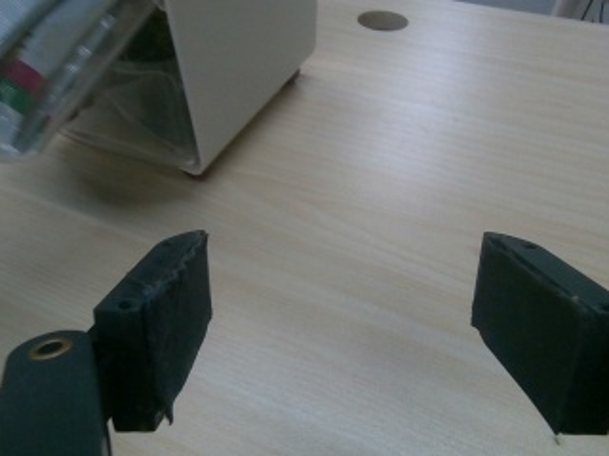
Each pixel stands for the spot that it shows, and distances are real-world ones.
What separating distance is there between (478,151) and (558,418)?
22.2 centimetres

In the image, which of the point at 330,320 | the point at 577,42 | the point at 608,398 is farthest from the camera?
the point at 577,42

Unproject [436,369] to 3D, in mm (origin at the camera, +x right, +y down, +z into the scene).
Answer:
(55, 59, 172)

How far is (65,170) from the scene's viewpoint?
9.85 inches

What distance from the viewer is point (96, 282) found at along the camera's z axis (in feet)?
0.649

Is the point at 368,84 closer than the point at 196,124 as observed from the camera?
No

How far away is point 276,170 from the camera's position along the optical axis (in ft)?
0.823

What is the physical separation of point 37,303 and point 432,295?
0.184 metres

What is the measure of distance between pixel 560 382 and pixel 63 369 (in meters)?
0.080

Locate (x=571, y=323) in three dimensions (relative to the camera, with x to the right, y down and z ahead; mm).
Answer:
(44, 16, 68)

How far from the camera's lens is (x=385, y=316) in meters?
0.187

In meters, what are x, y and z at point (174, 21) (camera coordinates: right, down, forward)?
(-0.052, -0.082, 0.164)

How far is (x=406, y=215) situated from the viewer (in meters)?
0.228

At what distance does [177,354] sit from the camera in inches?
3.08

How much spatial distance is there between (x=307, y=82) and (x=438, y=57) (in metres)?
0.118

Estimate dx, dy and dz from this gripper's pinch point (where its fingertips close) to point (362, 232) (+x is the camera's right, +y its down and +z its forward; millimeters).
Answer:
(22, -4, 107)

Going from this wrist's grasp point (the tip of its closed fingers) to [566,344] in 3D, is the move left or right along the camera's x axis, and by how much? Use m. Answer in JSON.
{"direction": "right", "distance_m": 0.036}

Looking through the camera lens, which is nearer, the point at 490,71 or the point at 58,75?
the point at 58,75

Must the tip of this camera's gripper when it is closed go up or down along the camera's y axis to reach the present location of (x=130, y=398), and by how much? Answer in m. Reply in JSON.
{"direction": "down", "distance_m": 0.022}

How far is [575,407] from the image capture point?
0.070 m

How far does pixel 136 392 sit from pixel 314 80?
28.9 cm

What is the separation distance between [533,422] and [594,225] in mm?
123

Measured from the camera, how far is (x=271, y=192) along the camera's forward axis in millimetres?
239

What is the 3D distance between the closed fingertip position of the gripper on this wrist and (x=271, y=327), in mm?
83

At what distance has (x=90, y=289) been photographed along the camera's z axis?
0.195m

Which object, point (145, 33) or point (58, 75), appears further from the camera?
point (145, 33)

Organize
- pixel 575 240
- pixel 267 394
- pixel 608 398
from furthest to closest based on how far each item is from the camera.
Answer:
pixel 575 240, pixel 267 394, pixel 608 398
